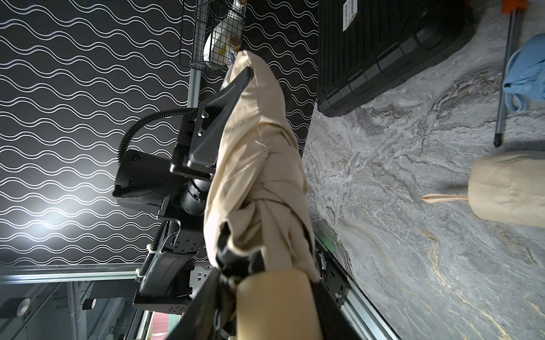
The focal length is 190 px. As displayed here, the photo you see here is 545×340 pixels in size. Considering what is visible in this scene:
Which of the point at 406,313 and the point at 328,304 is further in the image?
the point at 406,313

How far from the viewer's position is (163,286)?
0.36 m

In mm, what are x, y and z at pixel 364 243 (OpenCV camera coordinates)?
(208, 149, 393)

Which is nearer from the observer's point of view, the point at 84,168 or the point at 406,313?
the point at 406,313

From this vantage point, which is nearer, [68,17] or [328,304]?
[328,304]

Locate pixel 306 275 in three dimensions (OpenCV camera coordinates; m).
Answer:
(0.016, 0.039, 0.074)

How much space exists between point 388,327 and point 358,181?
9.84 inches

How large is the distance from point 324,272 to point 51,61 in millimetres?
846

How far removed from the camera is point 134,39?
51.5cm

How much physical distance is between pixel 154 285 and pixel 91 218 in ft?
1.41

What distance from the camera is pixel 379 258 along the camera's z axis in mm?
359

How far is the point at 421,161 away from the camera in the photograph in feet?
1.01

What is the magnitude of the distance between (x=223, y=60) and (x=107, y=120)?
1.231 ft

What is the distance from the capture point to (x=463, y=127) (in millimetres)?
262

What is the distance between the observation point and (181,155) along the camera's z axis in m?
0.19

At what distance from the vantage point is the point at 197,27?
1.740 feet

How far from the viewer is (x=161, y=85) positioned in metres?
0.56
